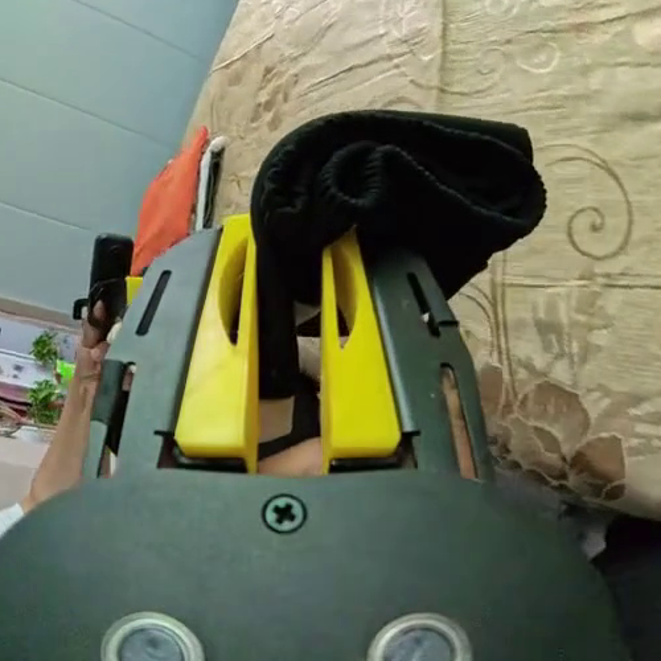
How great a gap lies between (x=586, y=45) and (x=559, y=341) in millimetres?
442

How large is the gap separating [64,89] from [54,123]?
249 mm

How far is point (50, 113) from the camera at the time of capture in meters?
1.69

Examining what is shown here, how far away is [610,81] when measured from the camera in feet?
1.16

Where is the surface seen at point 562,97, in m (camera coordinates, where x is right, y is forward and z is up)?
(0.354, 0.409, 0.314)

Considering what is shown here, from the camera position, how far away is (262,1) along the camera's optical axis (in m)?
1.23

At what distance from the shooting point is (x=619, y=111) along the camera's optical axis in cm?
35.2

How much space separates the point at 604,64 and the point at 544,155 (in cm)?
18.3

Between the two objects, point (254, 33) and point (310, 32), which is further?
point (254, 33)

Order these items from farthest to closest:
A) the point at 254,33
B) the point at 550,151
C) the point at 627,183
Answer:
the point at 254,33 → the point at 550,151 → the point at 627,183

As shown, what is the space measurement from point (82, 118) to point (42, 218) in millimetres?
744

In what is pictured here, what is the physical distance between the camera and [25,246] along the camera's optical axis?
191.3 cm

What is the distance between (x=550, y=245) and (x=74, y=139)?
2.70 meters

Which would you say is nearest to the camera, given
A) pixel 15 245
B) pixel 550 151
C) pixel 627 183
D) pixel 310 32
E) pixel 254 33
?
pixel 627 183

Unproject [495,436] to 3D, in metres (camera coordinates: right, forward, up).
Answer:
(0.195, 0.422, -0.134)

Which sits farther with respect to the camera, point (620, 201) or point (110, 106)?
point (110, 106)

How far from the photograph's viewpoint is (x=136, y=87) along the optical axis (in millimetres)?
1947

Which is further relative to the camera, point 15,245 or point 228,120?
point 15,245

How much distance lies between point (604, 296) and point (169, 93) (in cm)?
278.2

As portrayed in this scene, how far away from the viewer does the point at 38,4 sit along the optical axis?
1.29m

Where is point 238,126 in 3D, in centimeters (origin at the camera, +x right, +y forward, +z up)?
(-32.6, 114.7, 71.8)

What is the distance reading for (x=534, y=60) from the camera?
0.43 meters

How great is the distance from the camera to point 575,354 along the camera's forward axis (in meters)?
0.38
